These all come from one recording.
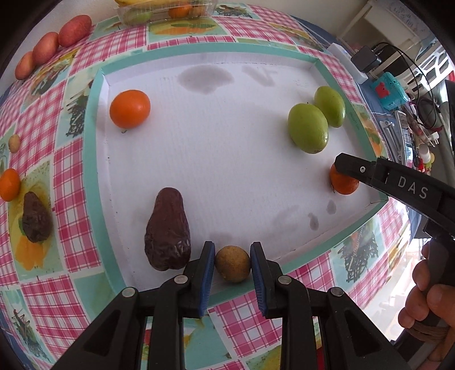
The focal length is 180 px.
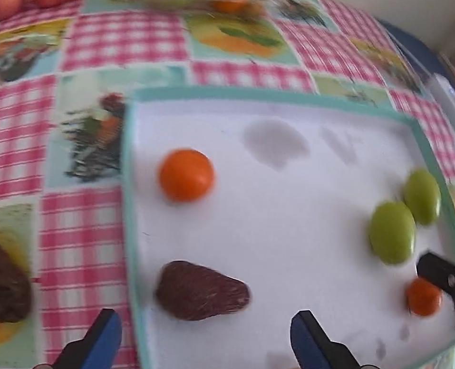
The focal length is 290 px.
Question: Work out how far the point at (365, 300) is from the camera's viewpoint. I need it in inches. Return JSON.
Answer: {"estimate_in": 7.6}

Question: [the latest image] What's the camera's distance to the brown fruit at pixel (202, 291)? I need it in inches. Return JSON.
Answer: {"estimate_in": 5.8}

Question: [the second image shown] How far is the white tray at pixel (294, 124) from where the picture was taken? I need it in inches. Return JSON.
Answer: {"estimate_in": 10.0}

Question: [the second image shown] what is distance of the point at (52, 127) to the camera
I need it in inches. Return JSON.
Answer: {"estimate_in": 8.0}

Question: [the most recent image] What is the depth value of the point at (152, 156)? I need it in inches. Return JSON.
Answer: {"estimate_in": 8.2}

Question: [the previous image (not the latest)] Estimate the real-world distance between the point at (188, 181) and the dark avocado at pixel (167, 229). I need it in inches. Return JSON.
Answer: {"estimate_in": 1.9}

